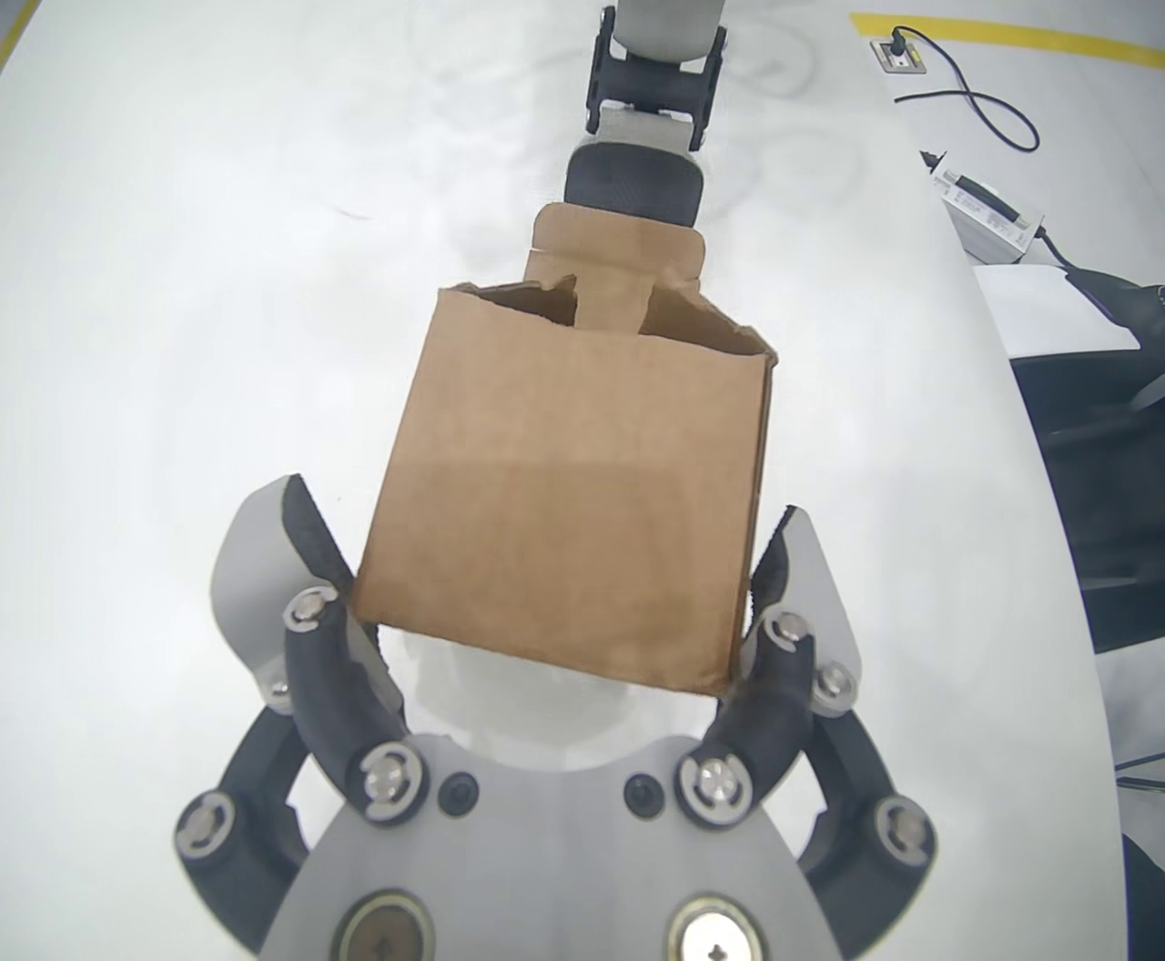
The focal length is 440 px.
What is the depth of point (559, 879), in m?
0.05
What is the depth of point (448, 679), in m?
0.16
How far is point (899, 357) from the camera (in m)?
0.19
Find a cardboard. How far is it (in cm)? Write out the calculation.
Location: (568, 501)
Edges: (409, 398), (759, 478)
Apparent size = √((759 - 409)² + (478 - 398)²) = 359 px
Physical size ≈ 8.5 cm
Distance = focal length · physical size / apparent size = 440 · 8.5 / 359 = 10.4 cm
